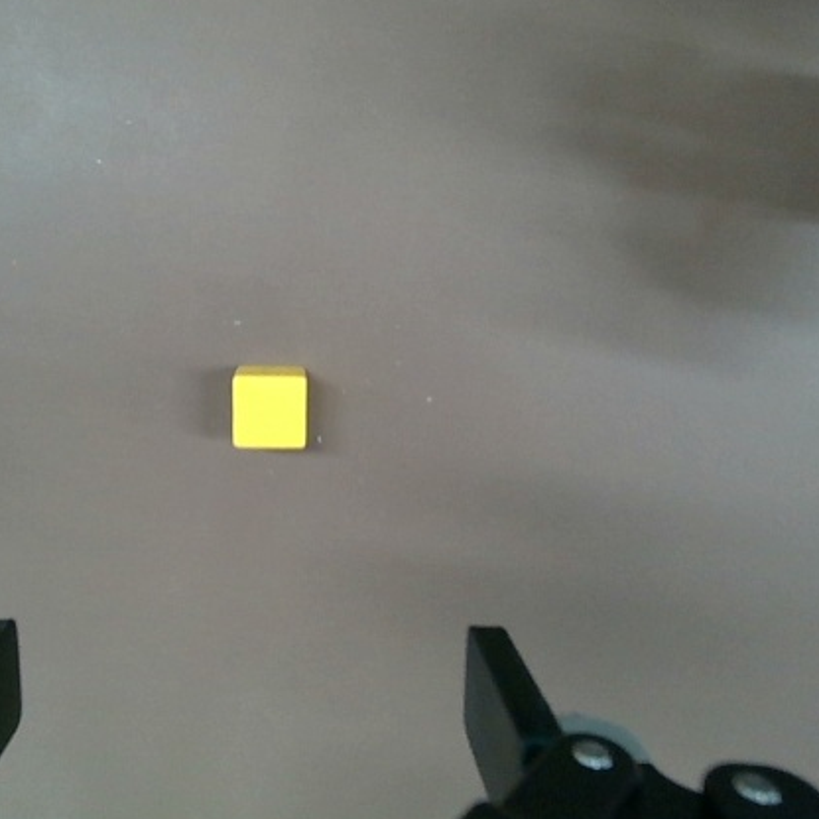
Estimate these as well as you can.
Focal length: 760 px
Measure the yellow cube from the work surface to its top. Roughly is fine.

41 millimeters

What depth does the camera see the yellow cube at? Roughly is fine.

521 millimeters

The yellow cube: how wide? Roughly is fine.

50 millimeters

